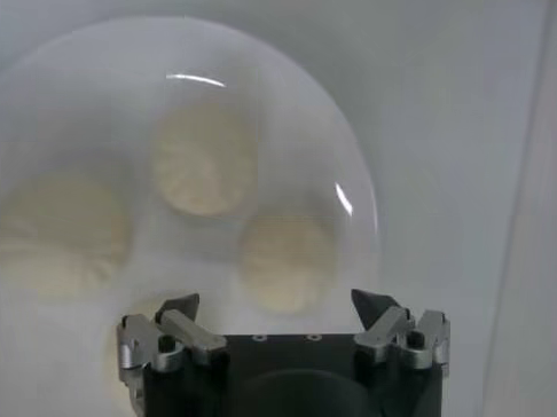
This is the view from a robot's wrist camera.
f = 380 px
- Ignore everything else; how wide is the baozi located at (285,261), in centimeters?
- 8.1 cm
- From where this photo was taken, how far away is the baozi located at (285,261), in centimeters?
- 31.1 cm
